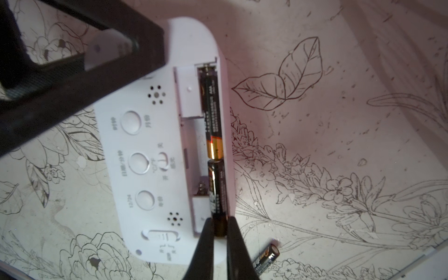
Question: Which horizontal direction in the frame leads the alarm at (145, 145) to the loose battery at (265, 257)?
Answer: right

Question: hey, quick one: if someone slid the loose battery at (265, 257) over to the alarm at (145, 145), would it be getting closer to the camera or farther from it?
Answer: closer

Question: To drag the held battery at (218, 194) across to the loose battery at (265, 257), does it go up or down in the image?
Answer: down

Question: From the camera's point of view, does the loose battery at (265, 257) need to move closer or farther to get to the held battery at (218, 194)?
Answer: closer

Question: Measured from the held battery at (218, 194), is the seated battery at (212, 109) up or down in the camera frame?
Answer: up

Question: right or left: where does the held battery at (218, 194) have to go to get to the alarm at (145, 145)?
Answer: left

Question: So to get the seated battery at (212, 109) to the loose battery at (265, 257), are we moving it closer to the camera or farther from the camera?
Answer: farther

Question: Hey, if I want the gripper to line up with the alarm at (145, 145), should it head down or up in the picture?
Answer: up

